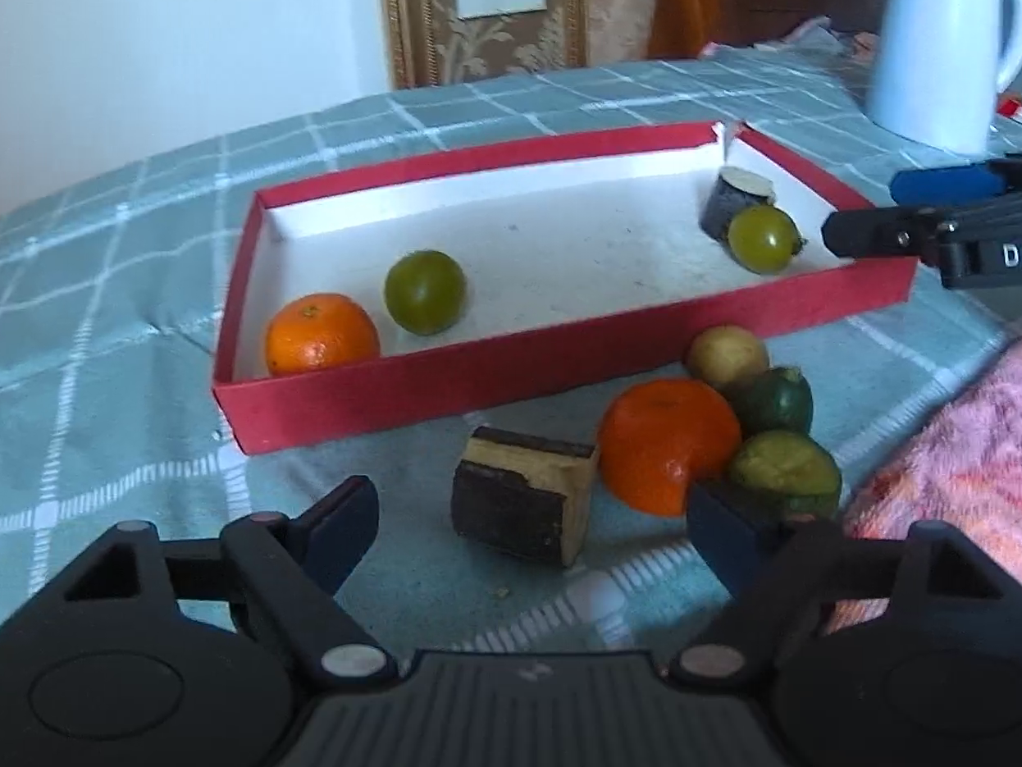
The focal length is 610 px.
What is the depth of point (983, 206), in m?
0.15
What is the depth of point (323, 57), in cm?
79.9
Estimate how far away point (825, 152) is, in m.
0.46
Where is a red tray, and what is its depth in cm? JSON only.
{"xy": [469, 385], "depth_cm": 20.9}
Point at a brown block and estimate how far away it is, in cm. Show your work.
Location: (522, 504)
Opposite edges: (452, 485), (590, 509)
Span in pixels = sqrt((590 - 452)**2 + (509 - 485)**2) = 140 px
Physical span ~ 3.7 cm
Depth = focal length * physical span / span in pixels = 610 * 3.7 / 140 = 16.1 cm
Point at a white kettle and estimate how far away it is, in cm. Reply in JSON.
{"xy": [953, 40], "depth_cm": 44.1}
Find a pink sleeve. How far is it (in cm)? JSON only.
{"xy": [994, 475], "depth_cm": 15.8}
